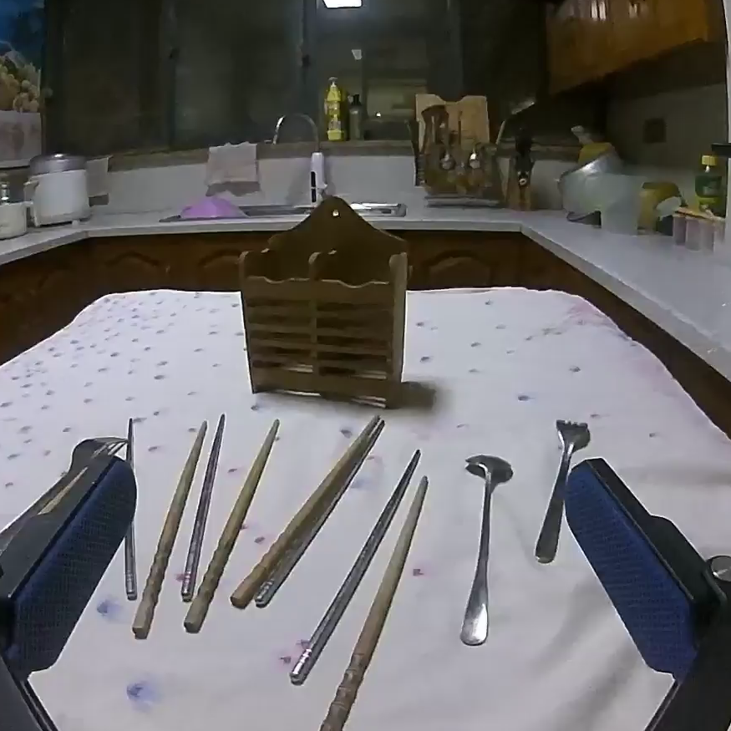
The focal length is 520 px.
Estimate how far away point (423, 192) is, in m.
1.946
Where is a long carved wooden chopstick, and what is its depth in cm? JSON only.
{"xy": [368, 632], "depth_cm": 22.1}
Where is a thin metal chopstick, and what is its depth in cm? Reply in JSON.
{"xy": [132, 557], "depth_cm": 26.6}
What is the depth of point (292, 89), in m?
2.080
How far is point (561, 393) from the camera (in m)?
0.468
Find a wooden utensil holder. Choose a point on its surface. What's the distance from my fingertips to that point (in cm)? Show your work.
Where the fingertips would meet: at (351, 453), depth ≈ 12.9 cm
Wooden utensil holder: at (326, 322), depth ≈ 46.3 cm
Ahead = object depth - fingertip depth = 46.3 - 12.9 = 33.4 cm
Right of the fingertips ≈ -2.0 cm
Down from the fingertips ≈ -2.6 cm
Total distance = sqrt(ahead^2 + right^2 + down^2) = sqrt(33.4^2 + (-2.0)^2 + (-2.6)^2) = 33.6 cm
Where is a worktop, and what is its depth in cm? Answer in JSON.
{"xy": [505, 339], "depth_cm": 62.0}
